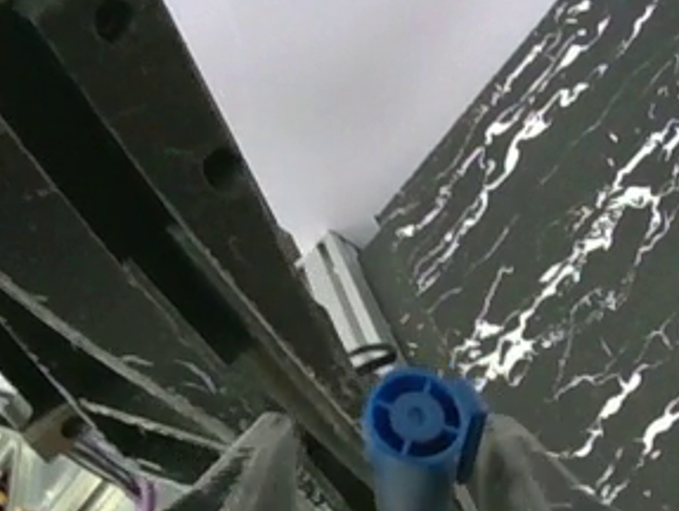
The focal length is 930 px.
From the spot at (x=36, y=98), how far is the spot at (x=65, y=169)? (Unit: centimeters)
I'd say 1.3 centimetres.
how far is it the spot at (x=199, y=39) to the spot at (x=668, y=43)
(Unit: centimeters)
The distance is about 35.1 centimetres.
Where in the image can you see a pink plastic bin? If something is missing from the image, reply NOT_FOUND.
NOT_FOUND
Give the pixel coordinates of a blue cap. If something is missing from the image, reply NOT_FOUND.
(x=422, y=422)
